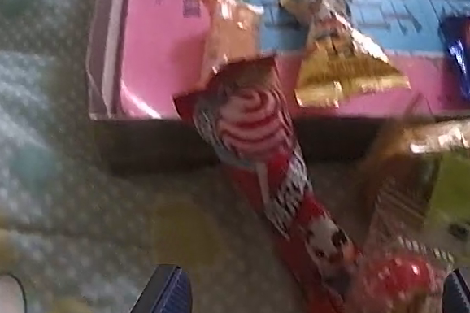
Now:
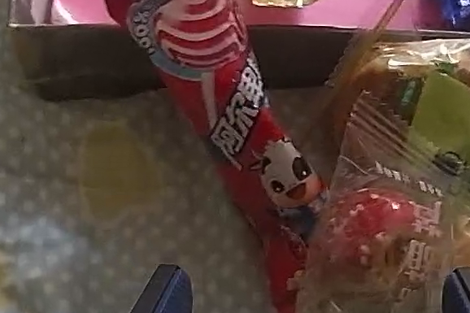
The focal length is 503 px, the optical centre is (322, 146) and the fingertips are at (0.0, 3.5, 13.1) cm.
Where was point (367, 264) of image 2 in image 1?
out of view
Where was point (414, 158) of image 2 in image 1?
[431, 229]
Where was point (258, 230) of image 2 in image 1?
[303, 285]
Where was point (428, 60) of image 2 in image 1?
[443, 144]
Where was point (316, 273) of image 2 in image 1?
out of view
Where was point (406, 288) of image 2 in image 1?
out of view
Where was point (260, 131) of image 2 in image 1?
[305, 210]
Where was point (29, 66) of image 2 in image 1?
[104, 147]
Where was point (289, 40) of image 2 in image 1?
[328, 127]
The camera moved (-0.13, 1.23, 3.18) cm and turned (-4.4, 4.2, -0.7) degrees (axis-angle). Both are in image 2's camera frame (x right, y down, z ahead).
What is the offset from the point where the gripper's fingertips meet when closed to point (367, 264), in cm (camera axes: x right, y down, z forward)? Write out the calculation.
In image 1: out of view, so can't triangulate
Depth ~ 12.0 cm
Right of the camera = (x - centre x) * depth / focal length = (367 - 322) * 12.0 / 503 = 1.1 cm
Down from the camera = (y - centre y) * depth / focal length = (264 - 146) * 12.0 / 503 = 2.8 cm
Offset = (right, down, depth) - fingertips = (1.1, 2.8, 12.0) - (0.0, 3.5, 13.1) = (1.1, -0.7, -1.1) cm
Is that point where the fingertips would close? yes
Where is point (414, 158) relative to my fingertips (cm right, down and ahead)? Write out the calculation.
In image 1: (431, 229)
Lens distortion: too large to triangulate
Depth ~ 14.2 cm
Right of the camera = (x - centre x) * depth / focal length = (414 - 322) * 14.2 / 503 = 2.6 cm
Down from the camera = (y - centre y) * depth / focal length = (158 - 146) * 14.2 / 503 = 0.3 cm
Offset = (right, down, depth) - fingertips = (2.6, 0.3, 14.2) - (0.0, 3.5, 13.1) = (2.6, -3.2, 1.1) cm
Is that point where the fingertips would close? no
